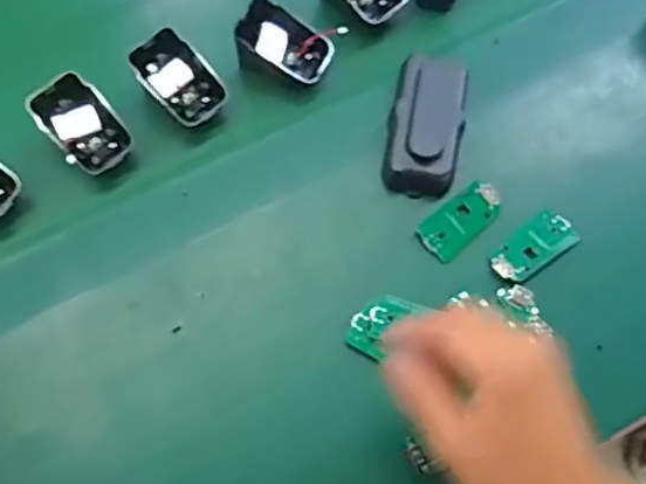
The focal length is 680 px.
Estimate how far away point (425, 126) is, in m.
0.470
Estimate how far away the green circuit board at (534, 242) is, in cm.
46.2
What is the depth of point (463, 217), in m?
0.468
